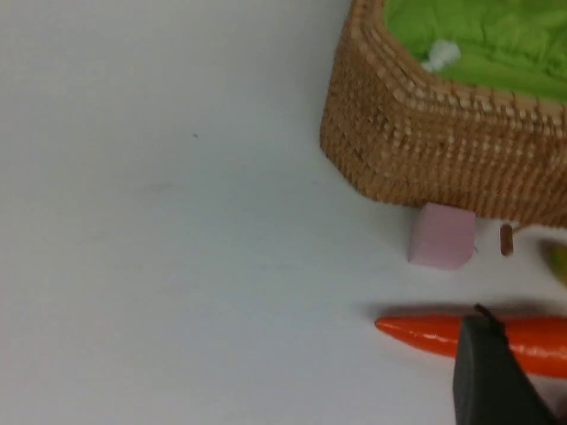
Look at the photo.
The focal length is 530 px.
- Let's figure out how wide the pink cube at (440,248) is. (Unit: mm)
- 42 millimeters
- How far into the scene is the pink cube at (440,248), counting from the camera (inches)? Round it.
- Roughly 14 inches from the viewpoint.
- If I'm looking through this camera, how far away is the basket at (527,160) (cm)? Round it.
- It's 32 centimeters away.
